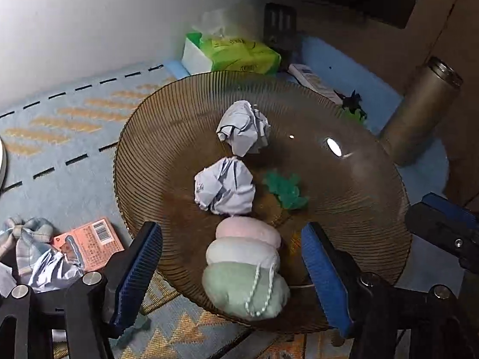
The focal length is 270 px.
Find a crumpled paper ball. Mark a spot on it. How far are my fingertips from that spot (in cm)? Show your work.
Where the fingertips would meet: at (228, 226), depth ≈ 13.1 cm
Crumpled paper ball: at (226, 187), depth ≈ 22.1 cm
Ahead = object depth − fingertip depth = 22.1 − 13.1 = 9.0 cm
Right of the fingertips ≈ -0.2 cm
Down from the fingertips ≈ -1.0 cm
Total distance = √(ahead² + right² + down²) = √(9.0² + (-0.2)² + (-1.0)²) = 9.1 cm
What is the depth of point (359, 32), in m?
0.714
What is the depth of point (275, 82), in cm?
31.1
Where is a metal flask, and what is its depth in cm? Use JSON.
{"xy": [422, 111], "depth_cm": 30.7}
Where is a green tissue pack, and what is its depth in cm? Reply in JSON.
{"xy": [232, 55], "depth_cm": 36.1}
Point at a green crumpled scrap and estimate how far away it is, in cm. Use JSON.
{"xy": [284, 189], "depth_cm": 27.0}
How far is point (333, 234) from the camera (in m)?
0.249
